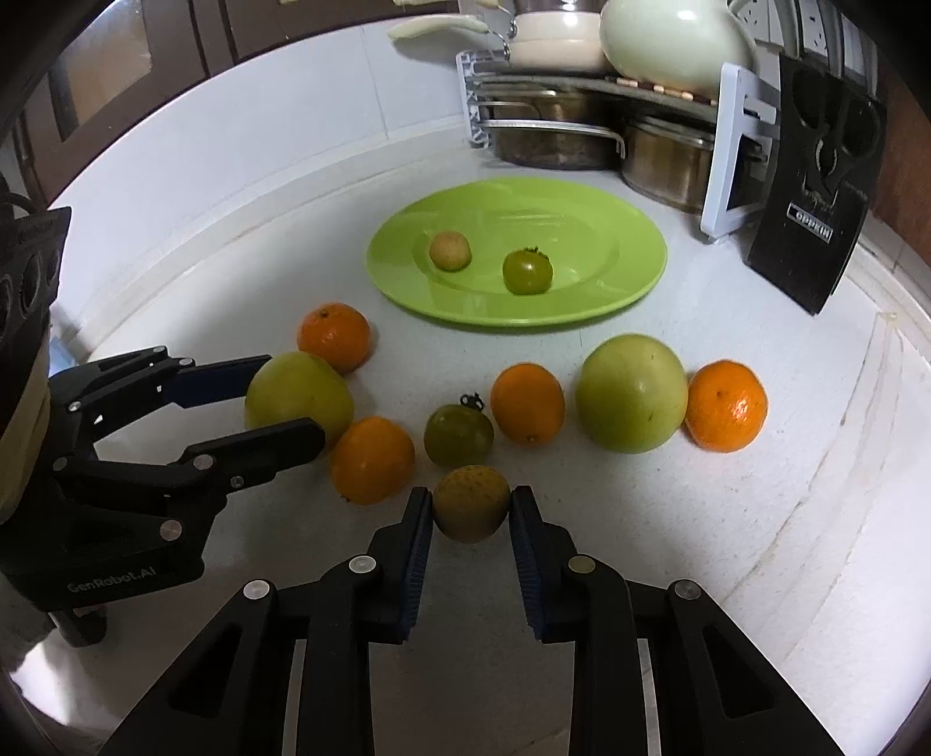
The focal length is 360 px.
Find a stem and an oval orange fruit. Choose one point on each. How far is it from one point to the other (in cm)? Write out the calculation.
Stem: at (472, 401), depth ≈ 15.0 cm
Oval orange fruit: at (526, 403), depth ≈ 14.2 cm
Gap across the image ≈ 2.1 cm
Depth gap = 15.0 - 14.2 = 0.8 cm
Distance = √(gap across the image² + depth gap²) = √(2.1² + 0.8²) = 2.2 cm
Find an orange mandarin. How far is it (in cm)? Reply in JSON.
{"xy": [725, 406], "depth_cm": 12.0}
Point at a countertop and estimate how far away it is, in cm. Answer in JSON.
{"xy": [669, 524], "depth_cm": 12.6}
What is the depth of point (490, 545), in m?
0.134
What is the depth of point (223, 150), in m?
0.301
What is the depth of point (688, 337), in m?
0.185
